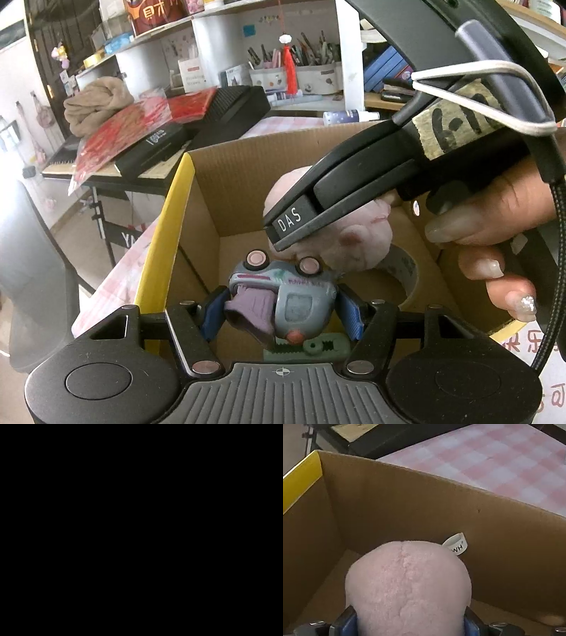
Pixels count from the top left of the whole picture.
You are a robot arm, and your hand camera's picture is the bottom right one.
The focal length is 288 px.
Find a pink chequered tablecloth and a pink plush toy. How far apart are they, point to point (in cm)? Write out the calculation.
Pink chequered tablecloth: at (513, 460), depth: about 38.1 cm
Pink plush toy: at (407, 587), depth: about 12.2 cm
Gap across the image: about 20.5 cm
Depth gap = 38.1 - 12.2 = 25.9 cm
Total distance = sqrt(gap across the image^2 + depth gap^2) = sqrt(20.5^2 + 25.9^2) = 33.0 cm
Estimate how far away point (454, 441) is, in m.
0.42
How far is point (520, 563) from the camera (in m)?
0.18
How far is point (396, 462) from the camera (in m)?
0.39
